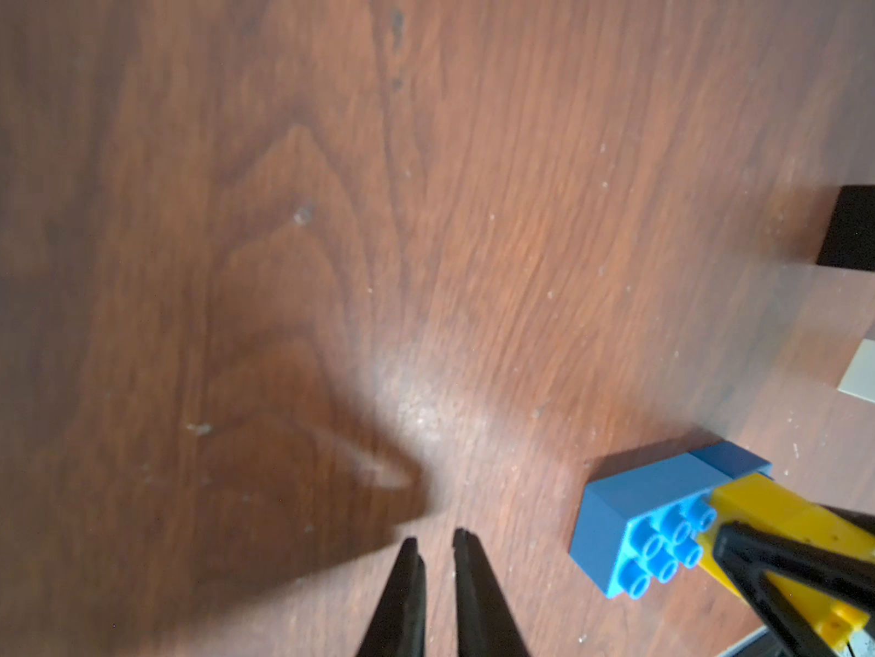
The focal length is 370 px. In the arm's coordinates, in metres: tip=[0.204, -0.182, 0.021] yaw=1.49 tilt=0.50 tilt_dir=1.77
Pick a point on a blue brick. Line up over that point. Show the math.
Blue brick: pixel (646, 509)
Spot straight below the gripper: (446, 540)
Gap right in the image ≈ 0.073 m
Gap up in the image ≈ -0.016 m, ignoring height (the point only appears above the landing spot because of the viewpoint)
Image right, in the arm's axes = (cos(yaw), sin(yaw)) = (cos(1.49), sin(1.49)) = (0.081, 0.997)
Image up, in the arm's axes = (-sin(yaw), cos(yaw)) = (-0.997, 0.081)
Move = gap right * image right + gap up * image up = 0.073 * (0.081, 0.997) + (-0.016) * (-0.997, 0.081) = (0.022, 0.071) m
New position = tip + move = (0.204, -0.182) + (0.022, 0.071) = (0.226, -0.111) m
Length of the move = sqrt(0.022^2 + 0.071^2) = 0.074 m
Lined up to begin with (within 0.02 m)? 0.074 >= 0.02, so no
